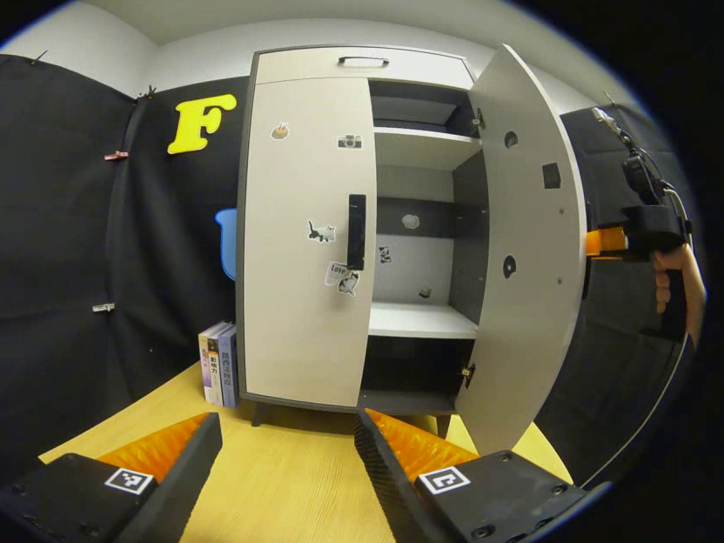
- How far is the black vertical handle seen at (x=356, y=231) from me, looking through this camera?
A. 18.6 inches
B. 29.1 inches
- A.
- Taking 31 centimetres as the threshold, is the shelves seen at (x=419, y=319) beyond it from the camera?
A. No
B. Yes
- B.
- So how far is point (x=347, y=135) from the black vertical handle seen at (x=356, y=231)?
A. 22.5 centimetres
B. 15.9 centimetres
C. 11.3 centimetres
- A.
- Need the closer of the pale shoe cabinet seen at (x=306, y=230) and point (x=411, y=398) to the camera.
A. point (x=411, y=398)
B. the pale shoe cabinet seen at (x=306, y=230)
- B.
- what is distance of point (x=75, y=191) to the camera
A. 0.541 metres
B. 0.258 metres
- A.
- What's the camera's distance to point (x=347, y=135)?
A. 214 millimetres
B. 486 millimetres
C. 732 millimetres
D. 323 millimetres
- B.
